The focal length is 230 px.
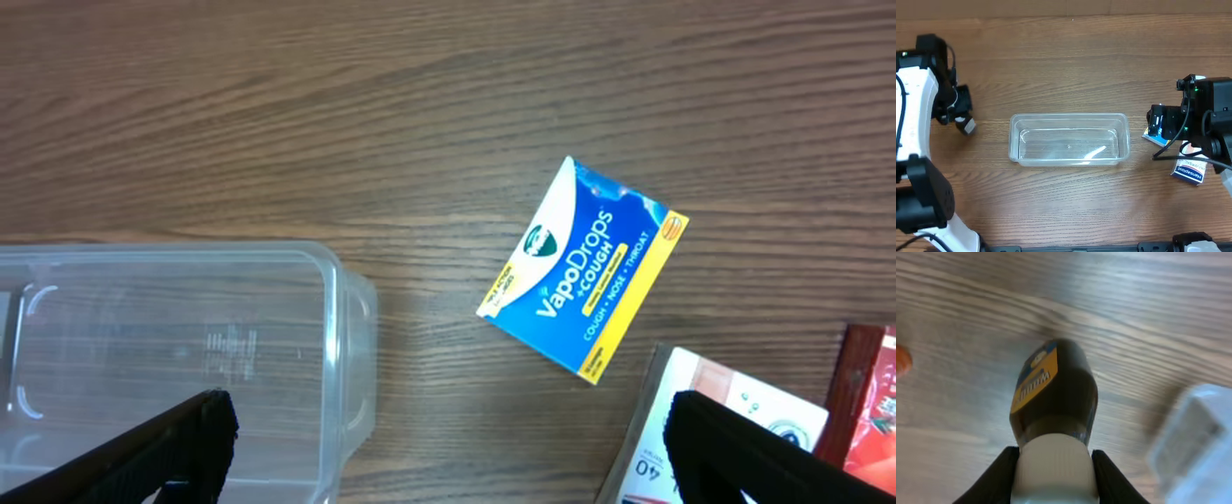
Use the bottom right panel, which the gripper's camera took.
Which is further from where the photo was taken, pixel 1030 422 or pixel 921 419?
pixel 921 419

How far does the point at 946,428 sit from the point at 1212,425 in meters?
0.256

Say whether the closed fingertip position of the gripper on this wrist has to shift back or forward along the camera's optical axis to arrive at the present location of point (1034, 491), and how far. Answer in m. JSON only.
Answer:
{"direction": "back", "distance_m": 0.025}

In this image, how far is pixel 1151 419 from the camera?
9.45 inches

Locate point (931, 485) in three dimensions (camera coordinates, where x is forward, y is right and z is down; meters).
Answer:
(0.280, -0.169, 0.138)

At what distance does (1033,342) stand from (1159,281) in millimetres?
115

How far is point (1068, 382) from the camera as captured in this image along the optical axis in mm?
119

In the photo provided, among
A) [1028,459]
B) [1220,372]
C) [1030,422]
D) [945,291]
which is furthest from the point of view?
[1220,372]

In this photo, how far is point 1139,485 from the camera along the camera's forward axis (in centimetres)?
28.3

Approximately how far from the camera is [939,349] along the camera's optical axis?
20.3 centimetres

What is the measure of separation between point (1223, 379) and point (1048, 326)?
173mm

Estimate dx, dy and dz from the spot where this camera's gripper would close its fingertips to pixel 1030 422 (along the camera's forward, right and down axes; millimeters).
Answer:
(12, -11, -13)

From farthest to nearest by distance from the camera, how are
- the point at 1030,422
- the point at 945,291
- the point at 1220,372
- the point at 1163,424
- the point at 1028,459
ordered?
the point at 1163,424, the point at 1220,372, the point at 945,291, the point at 1030,422, the point at 1028,459

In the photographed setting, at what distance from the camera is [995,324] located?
19.5cm

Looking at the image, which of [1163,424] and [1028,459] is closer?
[1028,459]

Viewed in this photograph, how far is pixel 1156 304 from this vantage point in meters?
0.190

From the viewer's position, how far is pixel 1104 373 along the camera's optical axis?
21.6 cm

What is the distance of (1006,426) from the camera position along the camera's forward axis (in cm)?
24.1

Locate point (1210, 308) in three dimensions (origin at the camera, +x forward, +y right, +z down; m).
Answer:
(0.193, 0.121, -0.058)

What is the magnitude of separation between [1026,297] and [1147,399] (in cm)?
15.0

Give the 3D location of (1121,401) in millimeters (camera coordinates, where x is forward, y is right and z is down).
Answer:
(230, 57, 23)

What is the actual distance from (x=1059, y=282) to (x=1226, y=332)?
150mm

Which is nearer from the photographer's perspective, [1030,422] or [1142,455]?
[1030,422]

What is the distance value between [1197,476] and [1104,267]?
0.180 m

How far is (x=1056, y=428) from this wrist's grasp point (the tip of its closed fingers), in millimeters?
13

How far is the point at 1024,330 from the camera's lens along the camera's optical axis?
197mm

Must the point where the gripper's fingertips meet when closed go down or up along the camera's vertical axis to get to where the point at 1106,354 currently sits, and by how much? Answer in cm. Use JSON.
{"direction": "up", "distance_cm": 5.5}
